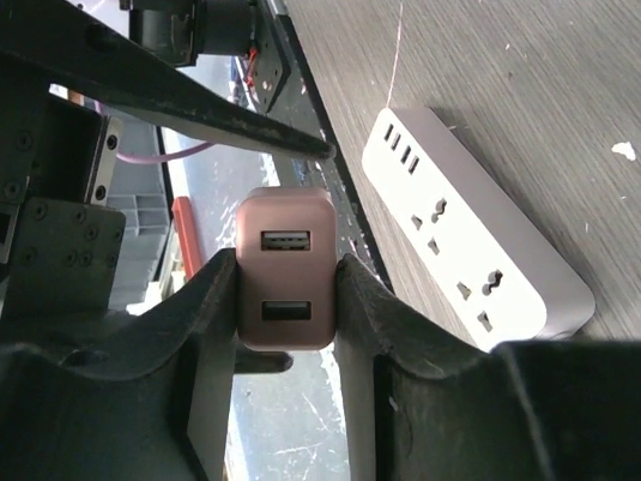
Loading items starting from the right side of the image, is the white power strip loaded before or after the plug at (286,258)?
before
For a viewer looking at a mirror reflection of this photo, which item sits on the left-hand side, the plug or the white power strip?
the white power strip
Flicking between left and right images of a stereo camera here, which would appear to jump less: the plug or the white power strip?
the white power strip
